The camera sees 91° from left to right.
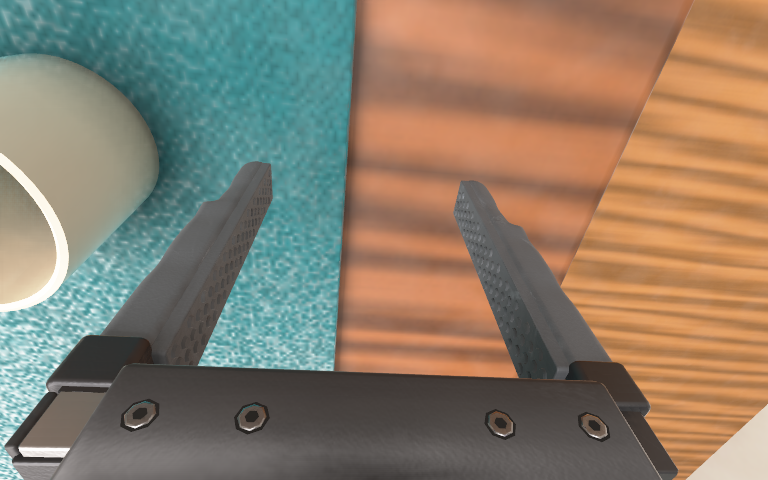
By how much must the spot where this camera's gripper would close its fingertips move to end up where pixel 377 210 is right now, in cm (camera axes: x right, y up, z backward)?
(0.4, -0.3, -7.5)

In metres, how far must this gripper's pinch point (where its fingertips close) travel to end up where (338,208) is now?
0.065

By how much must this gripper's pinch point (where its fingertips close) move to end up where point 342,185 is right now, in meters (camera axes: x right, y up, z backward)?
(-0.016, 0.009, -0.054)

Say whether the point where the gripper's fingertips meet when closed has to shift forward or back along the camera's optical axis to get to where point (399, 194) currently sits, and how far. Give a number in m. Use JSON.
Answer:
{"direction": "forward", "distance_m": 0.070}

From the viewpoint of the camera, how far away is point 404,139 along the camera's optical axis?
0.714 ft

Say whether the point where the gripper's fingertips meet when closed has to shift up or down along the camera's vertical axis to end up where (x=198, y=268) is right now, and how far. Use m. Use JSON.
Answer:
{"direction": "down", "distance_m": 0.030}

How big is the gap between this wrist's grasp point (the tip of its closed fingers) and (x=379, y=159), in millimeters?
62

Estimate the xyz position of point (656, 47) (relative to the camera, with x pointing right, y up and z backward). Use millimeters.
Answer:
(141, 100, -197)

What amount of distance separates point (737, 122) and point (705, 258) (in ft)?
0.727

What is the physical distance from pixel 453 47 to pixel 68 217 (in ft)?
0.604

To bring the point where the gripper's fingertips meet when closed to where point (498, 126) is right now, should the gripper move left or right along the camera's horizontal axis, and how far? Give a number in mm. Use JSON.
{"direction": "right", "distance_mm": 73}

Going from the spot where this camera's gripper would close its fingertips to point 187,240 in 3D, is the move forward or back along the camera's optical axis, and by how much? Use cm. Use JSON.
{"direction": "back", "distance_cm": 6.2}

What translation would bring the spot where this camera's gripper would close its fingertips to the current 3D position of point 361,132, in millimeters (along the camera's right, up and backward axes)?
(-5, 38, -48)

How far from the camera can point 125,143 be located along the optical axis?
0.178 m

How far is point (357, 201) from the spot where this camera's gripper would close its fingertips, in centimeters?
7.2

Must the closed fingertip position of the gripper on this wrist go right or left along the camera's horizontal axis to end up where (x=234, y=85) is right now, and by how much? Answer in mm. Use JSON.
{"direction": "left", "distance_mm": 67}

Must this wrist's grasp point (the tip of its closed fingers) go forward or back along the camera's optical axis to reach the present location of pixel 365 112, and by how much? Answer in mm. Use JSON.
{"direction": "forward", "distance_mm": 42}

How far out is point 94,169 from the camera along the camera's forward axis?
15.6 cm

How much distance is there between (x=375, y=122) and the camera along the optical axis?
21.2cm

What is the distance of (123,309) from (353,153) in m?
0.158
